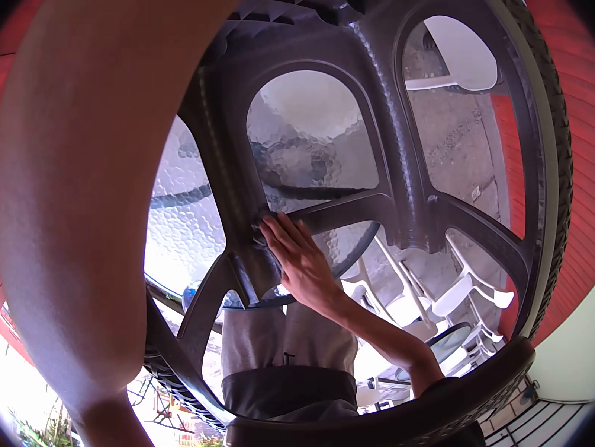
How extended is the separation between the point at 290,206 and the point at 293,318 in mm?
301

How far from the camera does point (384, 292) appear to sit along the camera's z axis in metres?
1.71

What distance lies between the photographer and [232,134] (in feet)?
1.03

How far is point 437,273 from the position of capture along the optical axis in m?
1.75

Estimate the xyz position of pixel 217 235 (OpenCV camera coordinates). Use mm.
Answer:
(-150, 22, 412)

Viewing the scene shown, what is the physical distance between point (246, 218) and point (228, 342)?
34.3 cm

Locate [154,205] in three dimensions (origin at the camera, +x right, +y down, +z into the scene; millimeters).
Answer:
(-257, -32, 352)

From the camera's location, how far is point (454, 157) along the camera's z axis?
1.20 meters

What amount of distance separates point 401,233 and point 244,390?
1.530 feet

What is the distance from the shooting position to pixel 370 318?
0.36 meters

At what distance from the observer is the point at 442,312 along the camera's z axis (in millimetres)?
1308

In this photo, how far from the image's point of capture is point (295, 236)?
1.207ft

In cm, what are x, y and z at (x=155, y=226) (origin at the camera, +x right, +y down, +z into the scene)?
(-27.1, 0.6, 37.6)

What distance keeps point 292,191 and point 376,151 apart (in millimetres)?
160

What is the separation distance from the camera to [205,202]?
37.6cm

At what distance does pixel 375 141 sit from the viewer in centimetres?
32.9
